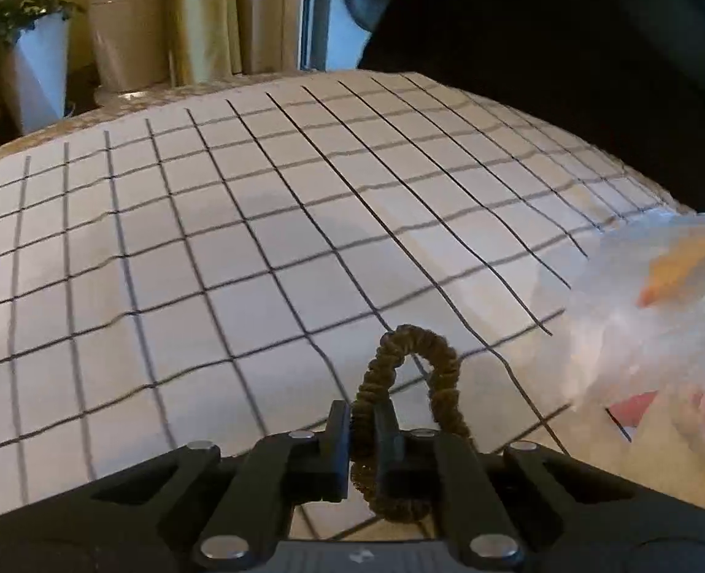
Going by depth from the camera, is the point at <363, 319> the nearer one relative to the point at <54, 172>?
Yep.

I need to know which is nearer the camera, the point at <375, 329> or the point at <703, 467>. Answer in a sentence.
In the comparison between the point at <375, 329> and the point at <703, 467>, the closer to the camera is the point at <703, 467>.

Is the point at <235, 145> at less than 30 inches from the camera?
Yep.

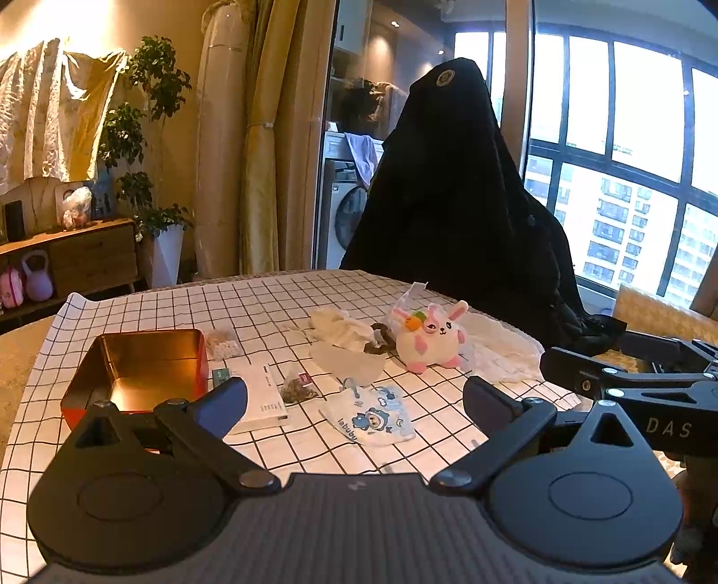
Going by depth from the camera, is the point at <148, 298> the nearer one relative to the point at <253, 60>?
Yep.

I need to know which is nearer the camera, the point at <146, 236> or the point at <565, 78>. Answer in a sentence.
In the comparison between the point at <146, 236> and the point at <565, 78>, the closer to the camera is the point at <146, 236>.

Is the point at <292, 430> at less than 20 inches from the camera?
Yep.

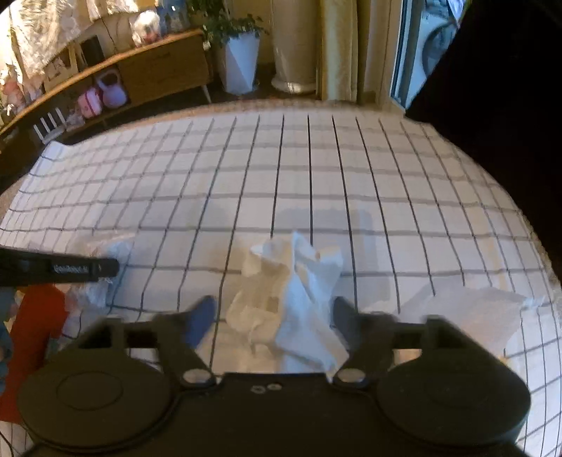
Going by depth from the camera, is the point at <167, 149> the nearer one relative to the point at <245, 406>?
Nope.

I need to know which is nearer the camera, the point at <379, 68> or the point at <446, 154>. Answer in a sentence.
In the comparison between the point at <379, 68> and the point at <446, 154>, the closer to the camera is the point at <446, 154>.

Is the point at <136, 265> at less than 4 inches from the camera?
Nope.

